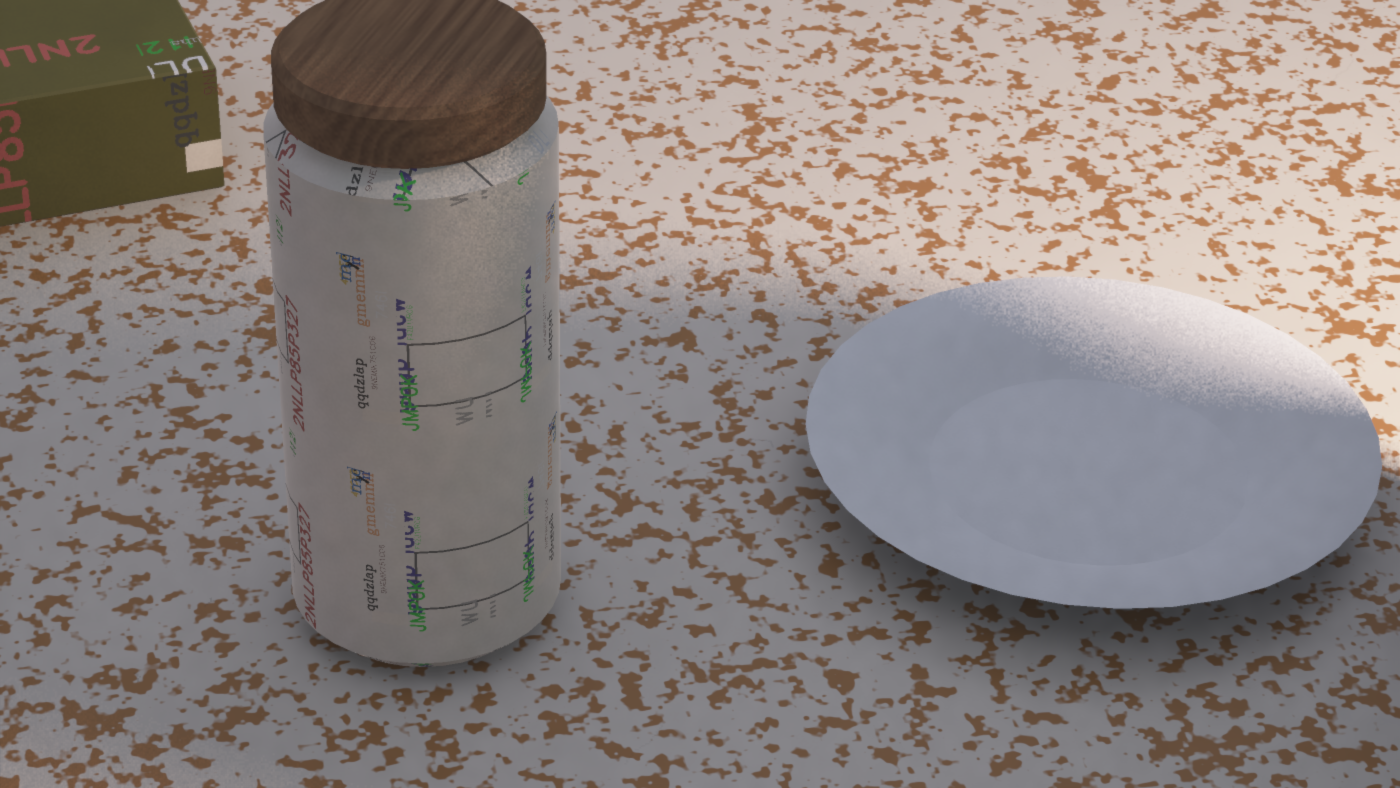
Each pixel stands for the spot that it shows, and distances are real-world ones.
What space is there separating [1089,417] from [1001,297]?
47 mm

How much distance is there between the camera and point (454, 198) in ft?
2.315

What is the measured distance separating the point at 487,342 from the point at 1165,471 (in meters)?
0.206

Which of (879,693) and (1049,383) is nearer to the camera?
(879,693)

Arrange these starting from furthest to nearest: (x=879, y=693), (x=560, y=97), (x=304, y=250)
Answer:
(x=560, y=97)
(x=879, y=693)
(x=304, y=250)

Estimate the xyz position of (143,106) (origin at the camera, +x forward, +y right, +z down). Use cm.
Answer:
(93.8, -15.8, -8.2)

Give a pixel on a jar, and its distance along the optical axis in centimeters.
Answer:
(417, 323), 72.2 centimeters

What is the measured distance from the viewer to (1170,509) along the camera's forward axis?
83.5 centimetres

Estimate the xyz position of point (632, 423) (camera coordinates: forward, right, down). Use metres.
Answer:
(0.868, -0.018, 0.008)

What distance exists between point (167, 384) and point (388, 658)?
5.50 inches

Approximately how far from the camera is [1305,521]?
81.7 cm

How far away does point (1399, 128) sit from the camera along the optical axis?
39.56 inches

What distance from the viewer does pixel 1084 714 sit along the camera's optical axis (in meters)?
0.774

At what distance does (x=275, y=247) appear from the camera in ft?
2.407

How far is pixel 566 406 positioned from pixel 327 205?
0.176 metres

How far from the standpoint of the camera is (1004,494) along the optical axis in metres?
0.839

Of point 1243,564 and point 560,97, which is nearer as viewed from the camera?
point 1243,564

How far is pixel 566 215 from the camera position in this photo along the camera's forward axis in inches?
37.55
